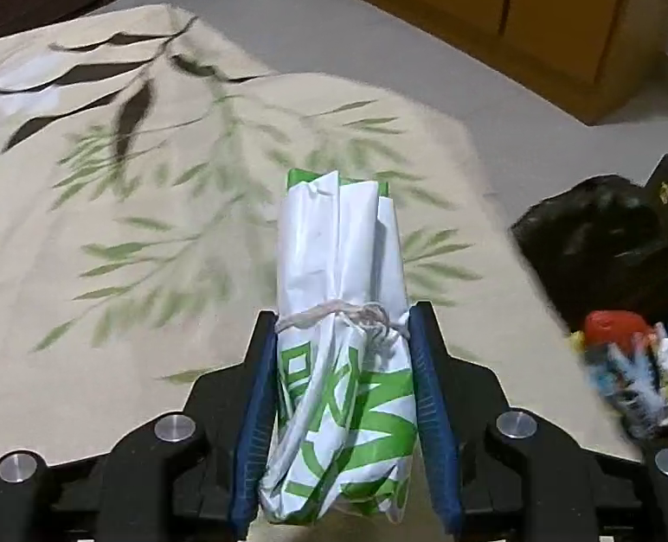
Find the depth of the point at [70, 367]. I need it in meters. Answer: roughly 0.173 meters
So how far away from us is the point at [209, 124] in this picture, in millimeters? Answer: roughly 265 millimeters
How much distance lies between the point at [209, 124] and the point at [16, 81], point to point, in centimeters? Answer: roughly 18.6 centimeters
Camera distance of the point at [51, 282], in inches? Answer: roughly 7.7 inches
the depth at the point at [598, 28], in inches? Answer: roughly 43.9 inches
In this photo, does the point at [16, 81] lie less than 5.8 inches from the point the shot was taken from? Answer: no
